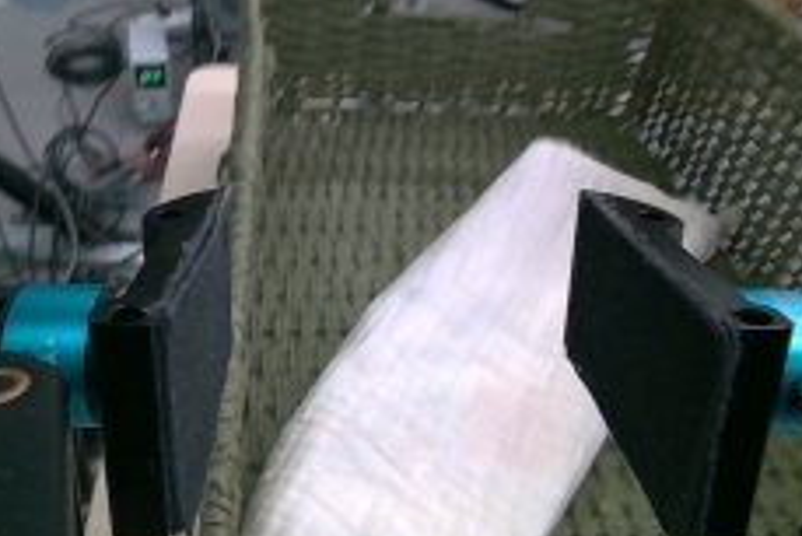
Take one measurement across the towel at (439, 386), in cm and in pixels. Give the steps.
True span ≈ 9.6 cm
Edges: (348, 337), (586, 465)
Apparent span = √((586 - 348)² + (465 - 337)²) = 270 px
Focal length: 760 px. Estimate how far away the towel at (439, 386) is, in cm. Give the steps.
Distance = focal length · true span / apparent span = 760 · 9.6 / 270 = 27.0 cm
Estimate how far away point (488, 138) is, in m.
0.470
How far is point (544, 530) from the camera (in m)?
0.246
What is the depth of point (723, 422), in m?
0.072
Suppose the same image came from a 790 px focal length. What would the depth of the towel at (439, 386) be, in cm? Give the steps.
Distance = focal length · true span / apparent span = 790 · 9.6 / 270 = 28.1 cm
